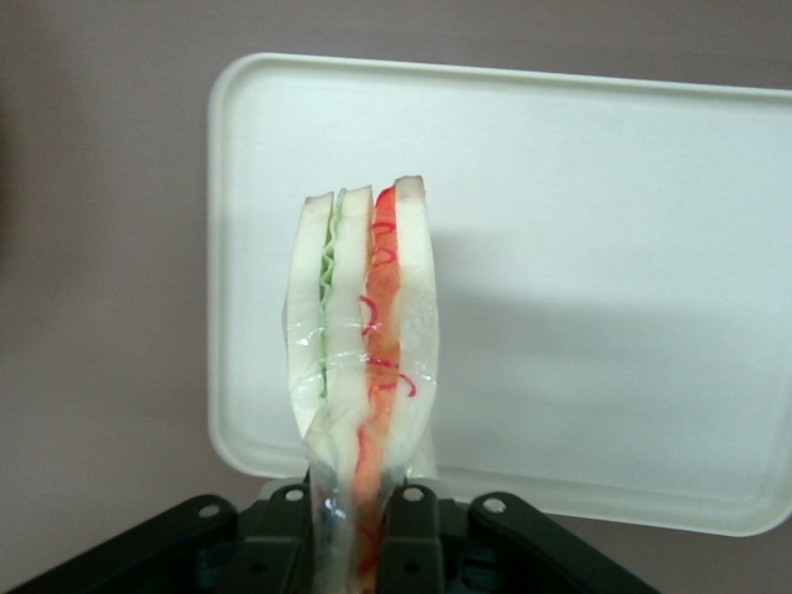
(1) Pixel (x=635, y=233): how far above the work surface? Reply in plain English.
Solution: Its height is 0.0 in.
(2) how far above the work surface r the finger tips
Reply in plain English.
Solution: The tips are 5.9 in up.
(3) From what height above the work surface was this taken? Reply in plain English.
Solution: The camera is at 11.7 in.
